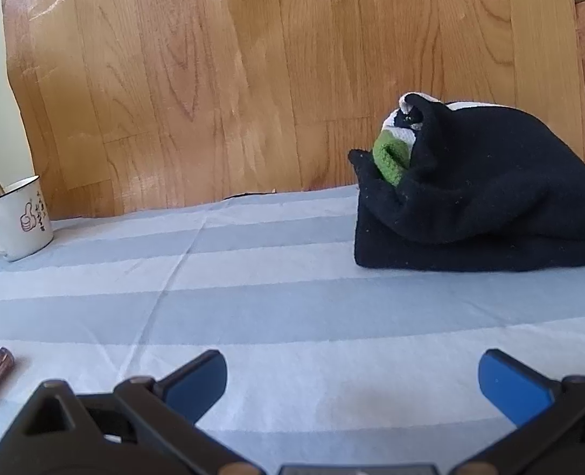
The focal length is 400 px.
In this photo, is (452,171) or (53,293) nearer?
(452,171)

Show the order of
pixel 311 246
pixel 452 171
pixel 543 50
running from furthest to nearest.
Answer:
pixel 543 50 > pixel 311 246 > pixel 452 171

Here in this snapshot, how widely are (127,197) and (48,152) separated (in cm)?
16.2

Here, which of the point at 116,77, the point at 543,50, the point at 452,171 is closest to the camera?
the point at 452,171

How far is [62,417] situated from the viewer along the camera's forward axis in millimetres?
80

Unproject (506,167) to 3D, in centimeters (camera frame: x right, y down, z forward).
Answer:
(15.8, -5.5, 26.7)

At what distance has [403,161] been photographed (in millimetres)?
293

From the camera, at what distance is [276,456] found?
0.152m

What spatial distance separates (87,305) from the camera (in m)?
0.299

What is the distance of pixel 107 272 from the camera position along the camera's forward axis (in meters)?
0.352

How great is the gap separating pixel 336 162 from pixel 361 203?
0.214m

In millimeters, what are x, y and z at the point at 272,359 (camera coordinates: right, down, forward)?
(-12, 66, 211)

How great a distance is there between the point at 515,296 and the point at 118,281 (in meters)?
0.313

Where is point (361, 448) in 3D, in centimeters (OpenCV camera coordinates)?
(2.6, 8.8, 14.8)

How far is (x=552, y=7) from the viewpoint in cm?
35.9

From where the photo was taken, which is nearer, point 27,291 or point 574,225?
point 574,225

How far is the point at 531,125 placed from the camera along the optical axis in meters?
0.280

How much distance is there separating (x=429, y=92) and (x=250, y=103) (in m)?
0.215

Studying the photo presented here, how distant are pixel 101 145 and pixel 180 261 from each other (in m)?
0.285

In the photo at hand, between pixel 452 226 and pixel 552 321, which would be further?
pixel 452 226

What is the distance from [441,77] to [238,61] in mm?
243

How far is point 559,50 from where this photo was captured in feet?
1.236

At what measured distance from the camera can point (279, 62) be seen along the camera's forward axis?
0.449 metres
